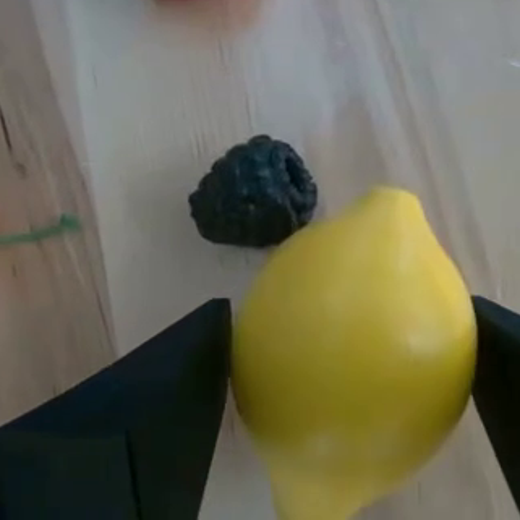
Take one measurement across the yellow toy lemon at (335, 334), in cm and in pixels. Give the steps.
Real span ≈ 4.3 cm
Opposite edges: (285, 242), (412, 472)
Apparent span = sqrt((412 - 285)^2 + (472 - 242)^2) = 263 px
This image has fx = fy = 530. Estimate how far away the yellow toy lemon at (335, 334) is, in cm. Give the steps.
Distance = focal length * real span / apparent span = 530 * 4.3 / 263 = 8.7 cm
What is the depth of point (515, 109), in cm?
11.9
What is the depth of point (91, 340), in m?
0.12
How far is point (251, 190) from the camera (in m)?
0.10
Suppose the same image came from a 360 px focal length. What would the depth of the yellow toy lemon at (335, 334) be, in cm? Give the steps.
Distance = focal length * real span / apparent span = 360 * 4.3 / 263 = 5.9 cm
